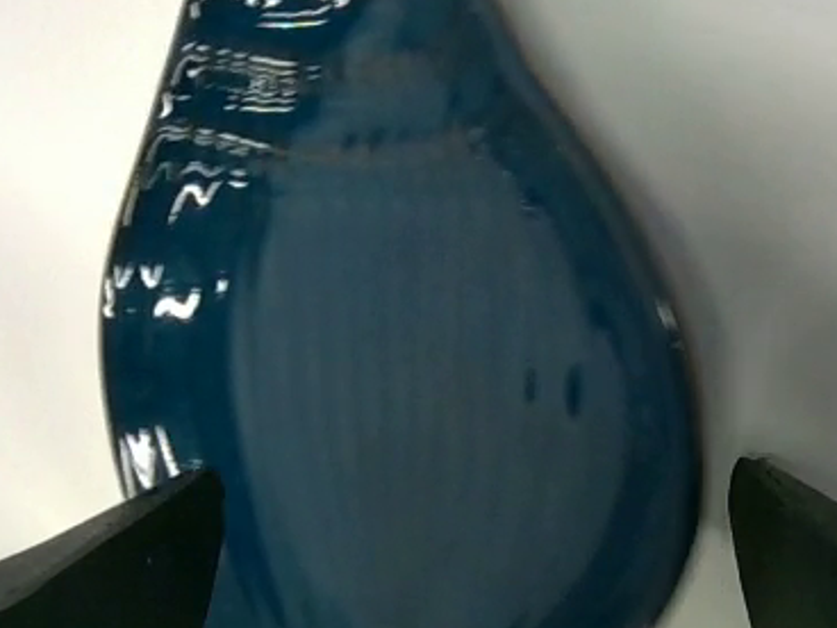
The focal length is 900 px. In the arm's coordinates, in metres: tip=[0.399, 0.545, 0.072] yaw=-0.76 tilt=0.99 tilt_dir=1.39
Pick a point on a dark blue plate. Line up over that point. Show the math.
Dark blue plate: pixel (390, 310)
Where the gripper would land: (487, 481)
Offset right in the picture ≈ -0.019 m
Offset up in the picture ≈ 0.029 m
Picture right, in the arm's axes = (cos(yaw), sin(yaw)) = (cos(-0.76), sin(-0.76)) = (0.725, -0.689)
Picture up, in the arm's axes = (-sin(yaw), cos(yaw)) = (0.689, 0.725)
Move = offset right × picture right + offset up × picture up = -0.019 × (0.725, -0.689) + 0.029 × (0.689, 0.725) = (0.006, 0.034) m
Goal = tip + move = (0.399, 0.545) + (0.006, 0.034) = (0.405, 0.579) m
Distance to move = √(0.006² + 0.034²) = 0.035 m
Lined up to begin with (within 0.02 m)? 0.035 ≥ 0.02, so no
